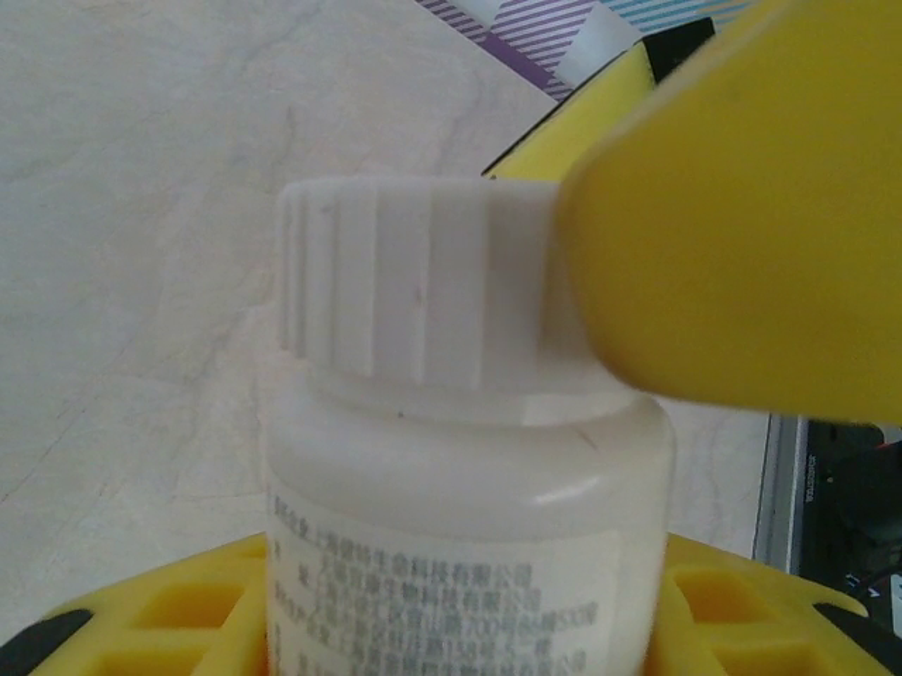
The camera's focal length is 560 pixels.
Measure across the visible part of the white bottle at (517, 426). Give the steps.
Physical size ≈ 4.2 cm
Edge pixels: (271, 426), (668, 426)
Apparent size = 668 − 271 = 397 px
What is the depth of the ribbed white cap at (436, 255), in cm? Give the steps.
Physical size ≈ 1.8 cm
Edge pixels: (434, 385), (438, 179)
Apparent size = √((438 − 434)² + (385 − 179)²) = 206 px
Distance from the camera = focal length × physical size ÷ apparent size = 560 × 1.8 ÷ 206 = 4.9 cm
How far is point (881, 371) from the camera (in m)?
0.03
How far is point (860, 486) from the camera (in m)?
0.40
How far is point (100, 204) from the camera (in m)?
0.33
